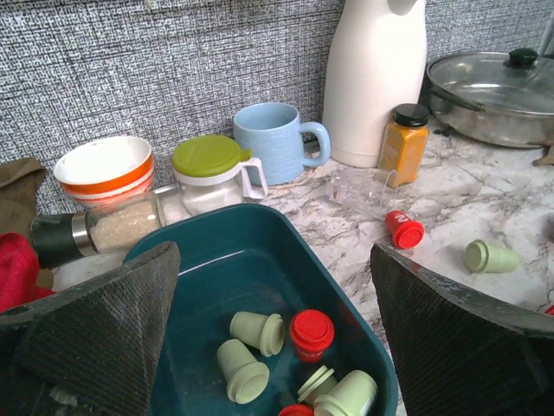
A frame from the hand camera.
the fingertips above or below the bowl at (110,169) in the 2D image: Below.
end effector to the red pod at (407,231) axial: 139 mm.
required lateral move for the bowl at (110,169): Left.
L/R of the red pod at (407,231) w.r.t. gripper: Right.
